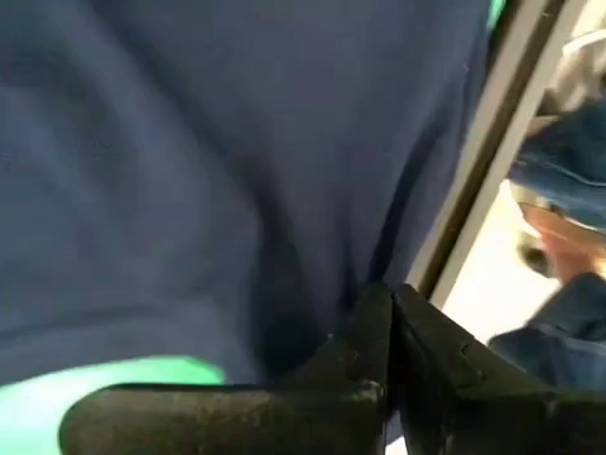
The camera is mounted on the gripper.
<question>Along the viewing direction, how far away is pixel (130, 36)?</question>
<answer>10.2 centimetres</answer>
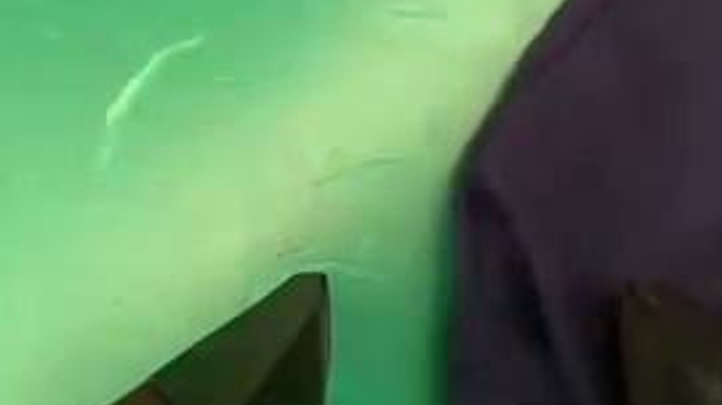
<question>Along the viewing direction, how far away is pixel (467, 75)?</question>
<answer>12.4 centimetres</answer>
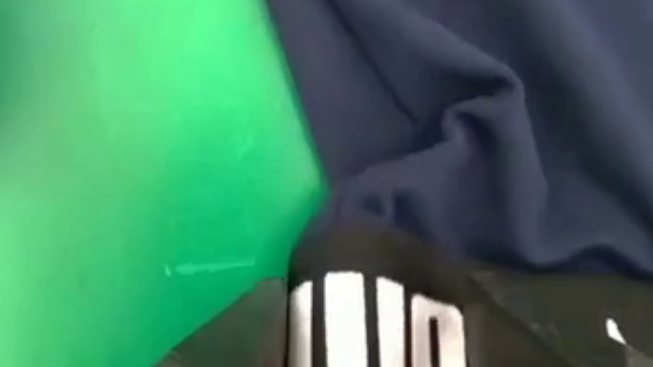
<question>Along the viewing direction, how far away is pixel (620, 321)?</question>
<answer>12.2 centimetres</answer>
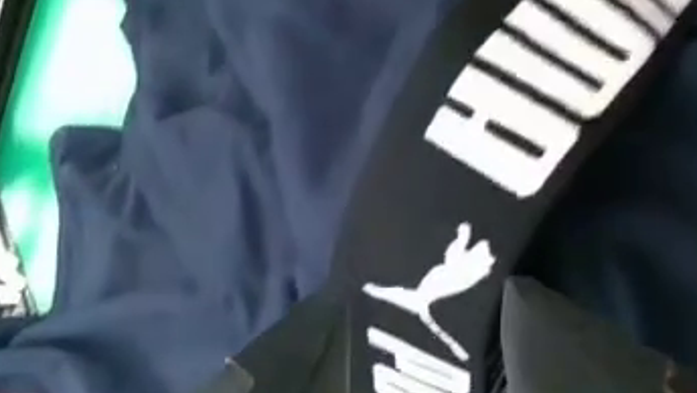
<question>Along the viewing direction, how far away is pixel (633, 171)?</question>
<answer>12.8 centimetres</answer>
